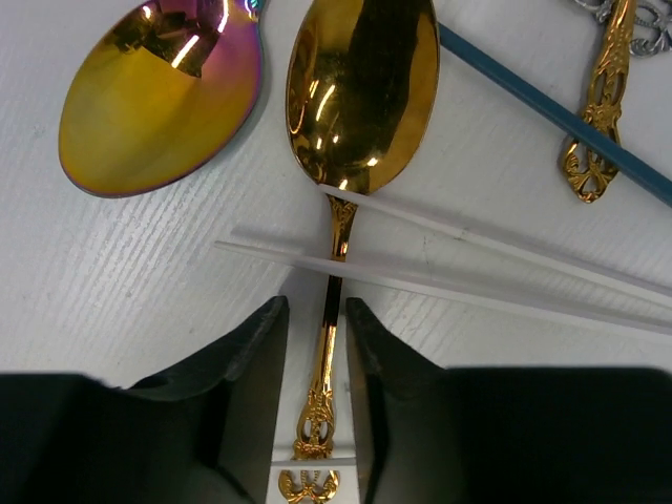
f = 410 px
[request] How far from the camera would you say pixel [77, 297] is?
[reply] 5.7 in
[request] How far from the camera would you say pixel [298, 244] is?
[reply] 5.6 in
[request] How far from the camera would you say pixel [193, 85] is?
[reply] 4.2 in
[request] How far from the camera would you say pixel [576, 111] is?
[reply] 5.1 in
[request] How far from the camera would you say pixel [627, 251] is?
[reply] 5.8 in
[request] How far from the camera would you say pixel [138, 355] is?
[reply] 6.1 in
